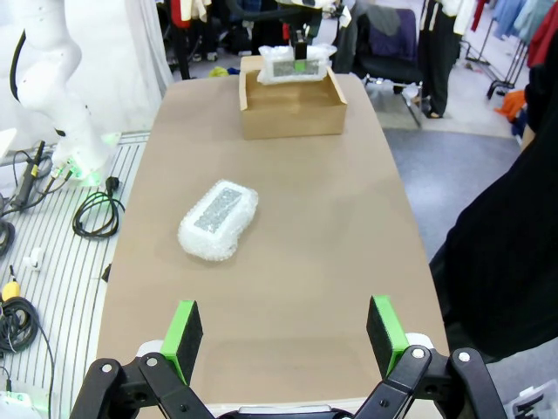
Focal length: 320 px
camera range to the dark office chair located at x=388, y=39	2.04 m
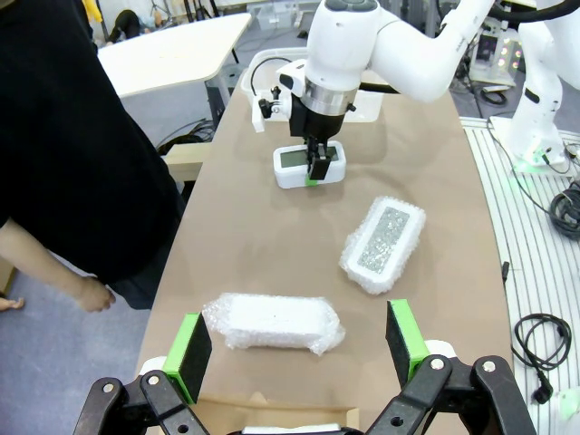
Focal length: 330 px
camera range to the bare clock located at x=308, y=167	0.55 m
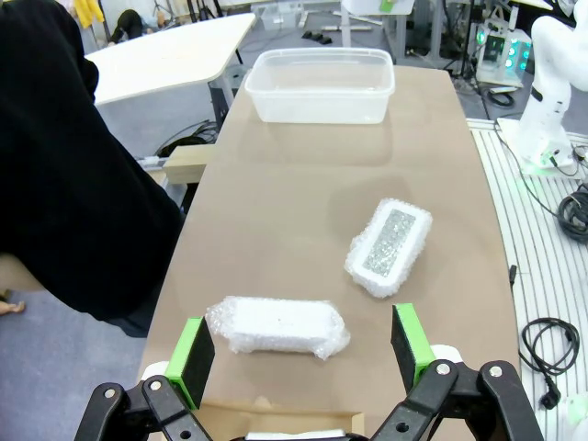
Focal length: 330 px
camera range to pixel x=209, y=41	1.14 m
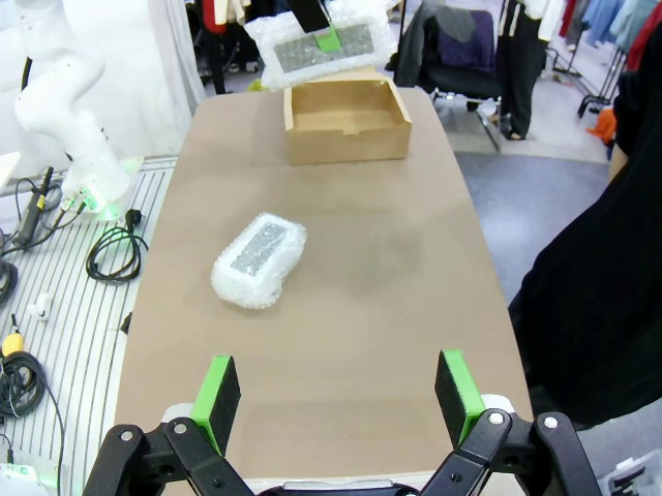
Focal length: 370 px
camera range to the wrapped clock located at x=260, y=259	0.53 m
